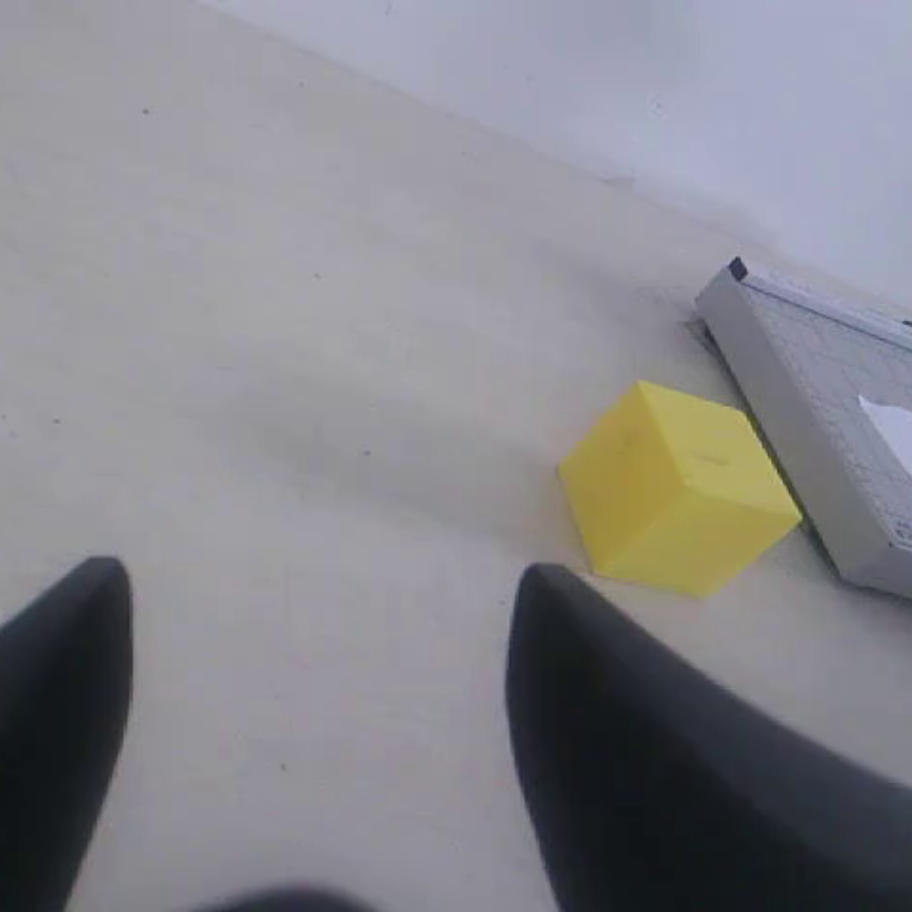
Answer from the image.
### Lateral shift needed to align the end effector with the cube?
Right 13.8cm

### fingertips to the cube, forward component along the gripper's pointing direction only?
Around 21.5cm

